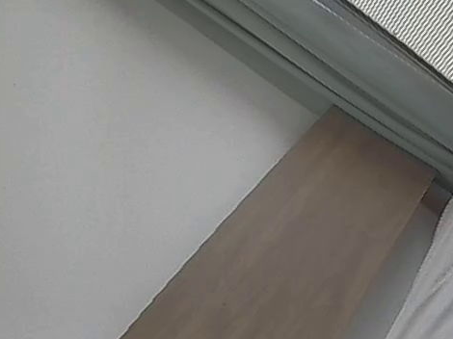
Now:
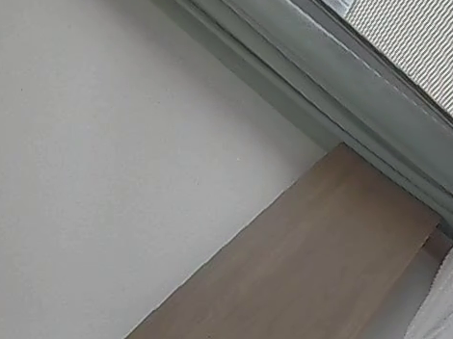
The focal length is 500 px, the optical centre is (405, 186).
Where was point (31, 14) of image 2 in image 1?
[11, 6]
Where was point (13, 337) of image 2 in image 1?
[31, 325]
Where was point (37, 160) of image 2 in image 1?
[34, 149]
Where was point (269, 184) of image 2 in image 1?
[265, 152]
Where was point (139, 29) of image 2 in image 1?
[121, 10]
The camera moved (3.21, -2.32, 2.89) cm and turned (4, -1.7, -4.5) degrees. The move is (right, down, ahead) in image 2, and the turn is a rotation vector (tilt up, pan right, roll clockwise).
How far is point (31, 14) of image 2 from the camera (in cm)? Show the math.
Same point in image 1: (11, 6)
Lens distortion: too large to triangulate
Estimated depth ≈ 128.1 cm
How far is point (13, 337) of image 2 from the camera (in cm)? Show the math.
Same point in image 1: (31, 325)
Lens distortion: too large to triangulate
Estimated depth ≈ 87.5 cm
